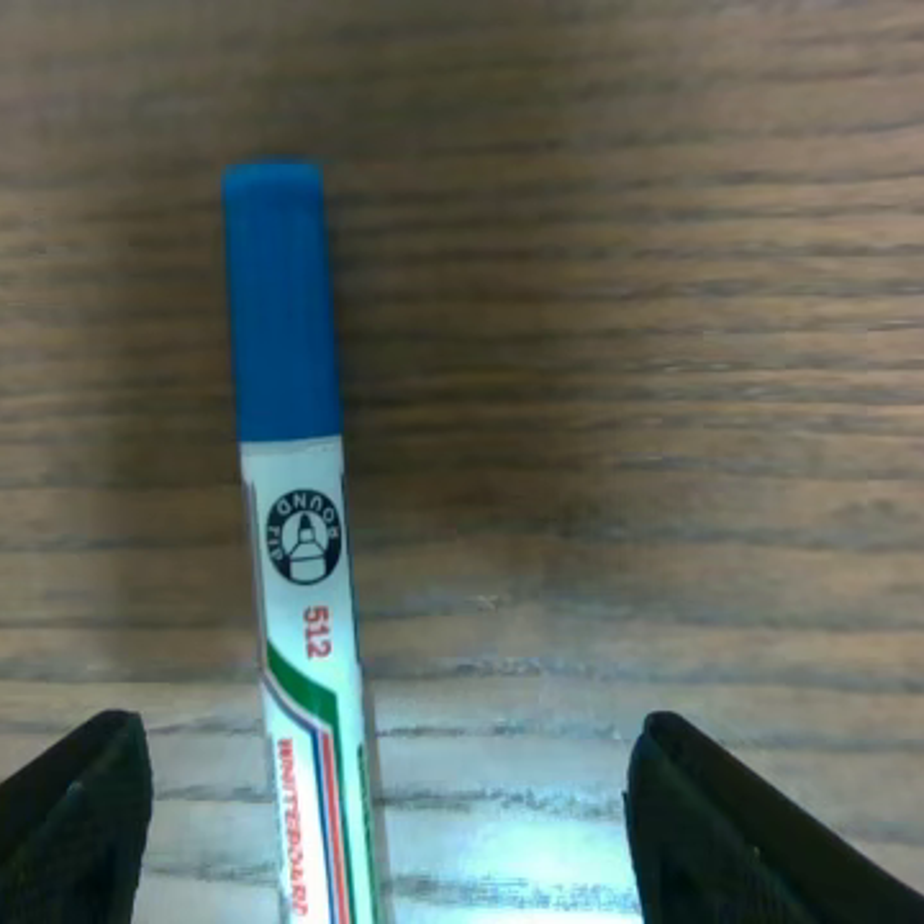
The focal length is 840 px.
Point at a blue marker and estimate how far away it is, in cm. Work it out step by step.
Location: (291, 460)
Opposite edges: (252, 547), (347, 540)
Apparent span = √((347 - 252)² + (547 - 540)²) = 95 px
True span ≈ 1.3 cm
Distance = focal length · true span / apparent span = 840 · 1.3 / 95 = 11.5 cm
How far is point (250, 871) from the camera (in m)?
0.135
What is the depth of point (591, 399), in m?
0.127
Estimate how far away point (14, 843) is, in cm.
6.6
